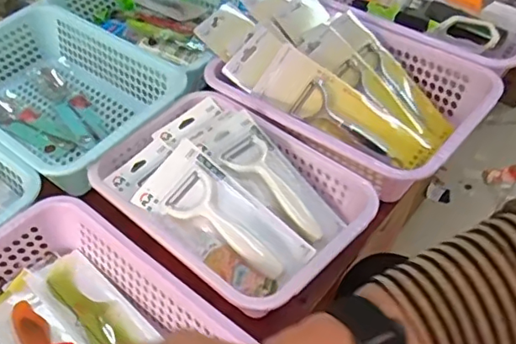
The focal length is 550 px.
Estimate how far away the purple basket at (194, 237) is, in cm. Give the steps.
Edges: (143, 124), (319, 274)
Physical size ≈ 27.8 cm
Size in pixels = √((319 − 143)² + (274 − 124)²) = 231 px
Distance = focal length × physical size ÷ size in pixels = 550 × 27.8 ÷ 231 = 66.2 cm
